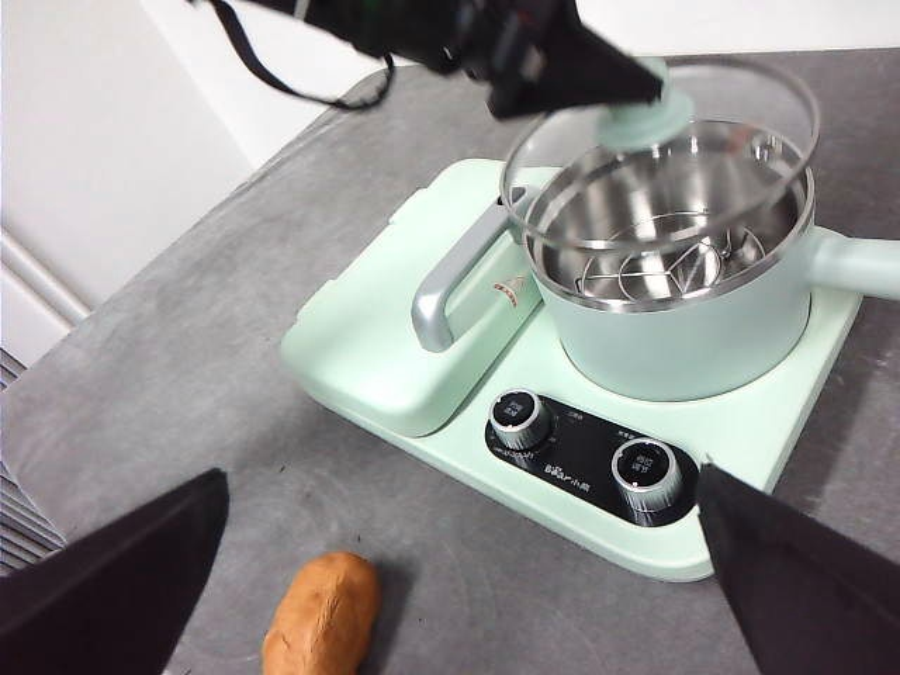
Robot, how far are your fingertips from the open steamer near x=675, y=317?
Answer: approx. 8.8in
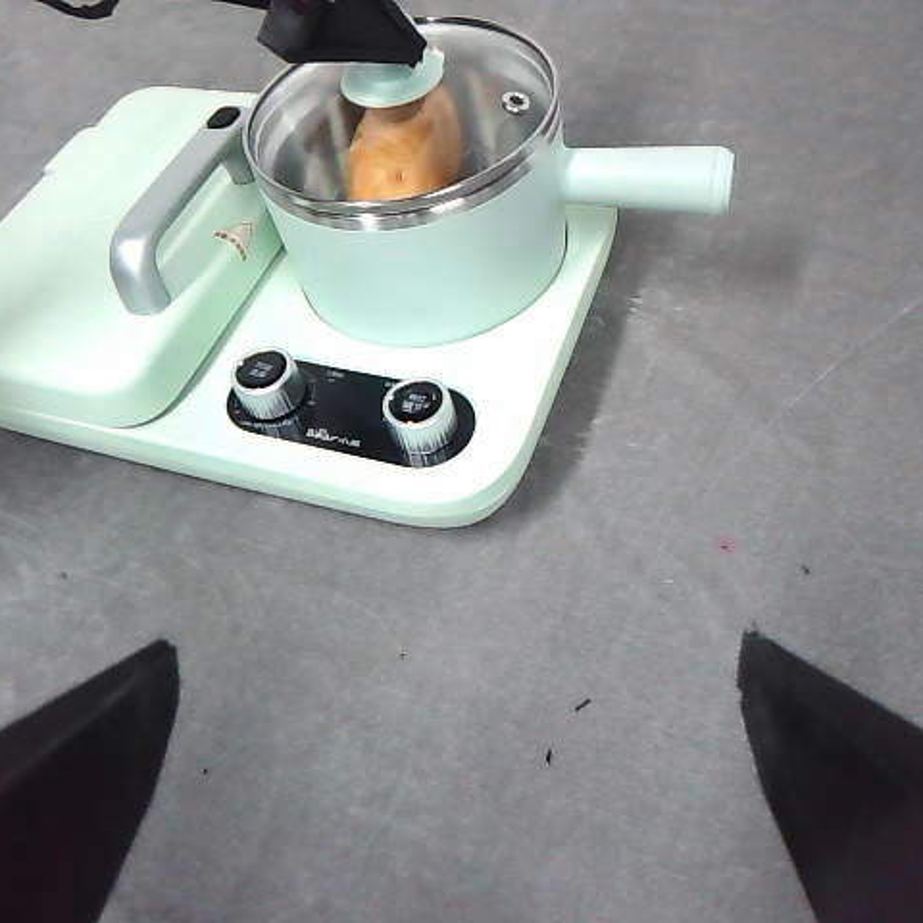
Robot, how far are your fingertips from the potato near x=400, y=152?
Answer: approx. 13.7in
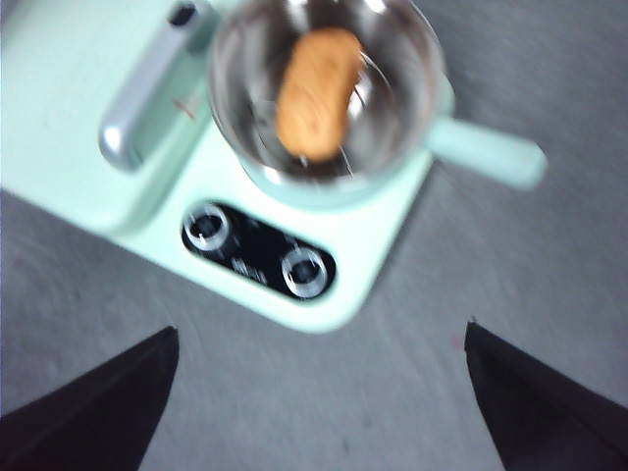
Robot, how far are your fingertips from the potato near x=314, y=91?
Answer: approx. 8.0in
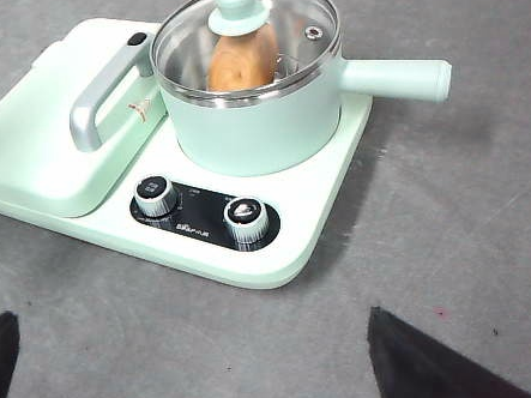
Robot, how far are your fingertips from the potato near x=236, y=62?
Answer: approx. 13.7in
